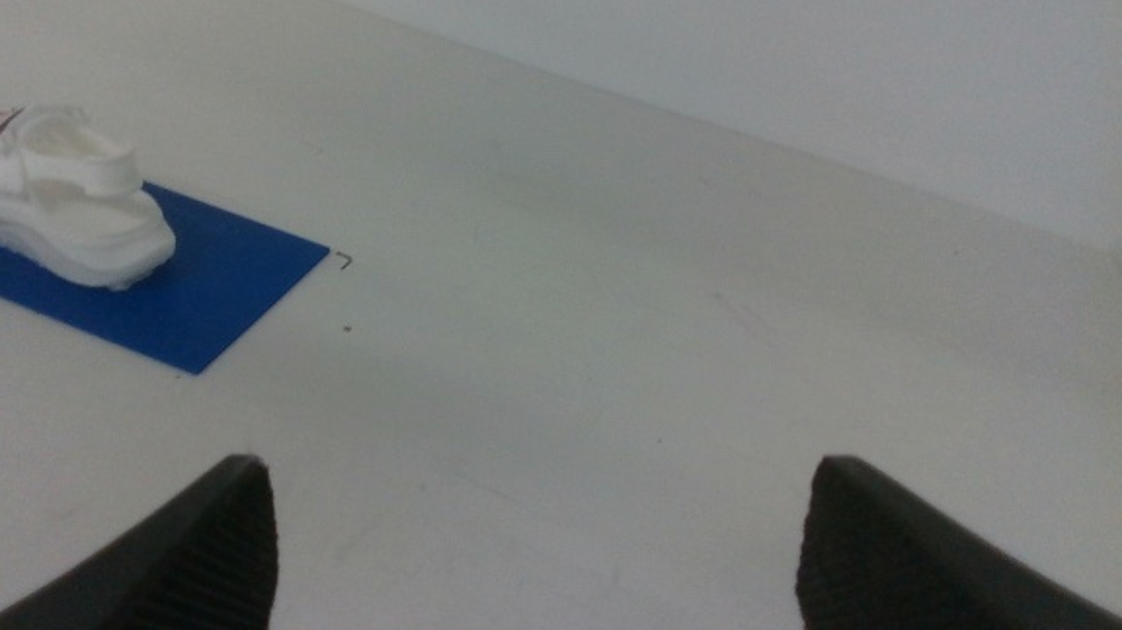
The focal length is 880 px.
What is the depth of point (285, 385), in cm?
33.3
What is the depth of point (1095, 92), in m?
0.536
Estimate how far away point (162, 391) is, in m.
0.319
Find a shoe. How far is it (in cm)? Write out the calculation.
Location: (22, 180)
Edge pixels: (19, 252), (81, 109)
Size in the image = sqrt((81 - 19)^2 + (252 - 109)^2) = 156 px
Actual size ≈ 6.3 cm
Distance = focal length * actual size / size in the image = 880 * 6.3 / 156 = 35.5 cm
